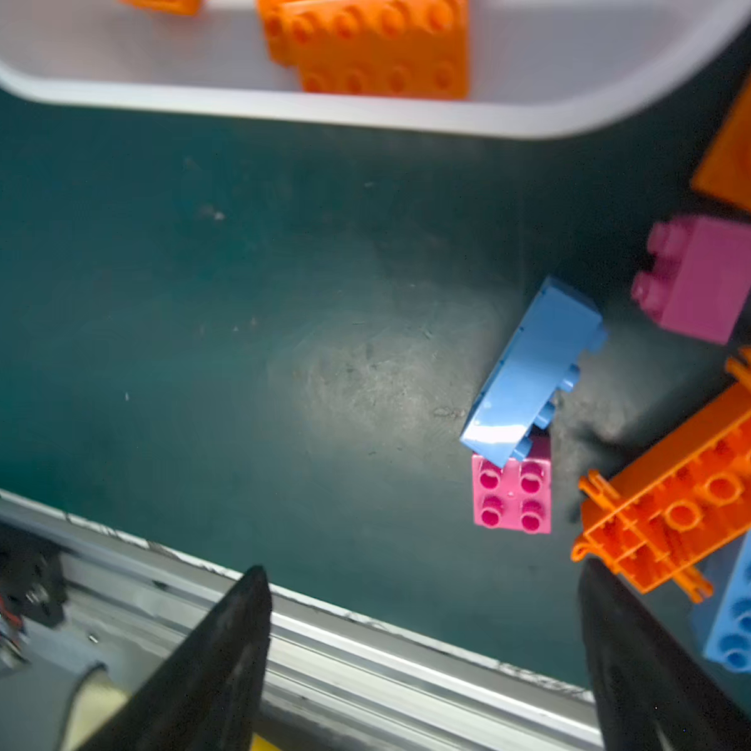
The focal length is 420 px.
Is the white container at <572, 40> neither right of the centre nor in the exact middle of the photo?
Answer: No.
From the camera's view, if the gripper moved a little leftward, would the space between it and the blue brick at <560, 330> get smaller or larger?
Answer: Larger.
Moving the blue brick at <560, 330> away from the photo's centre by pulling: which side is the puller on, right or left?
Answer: Right.
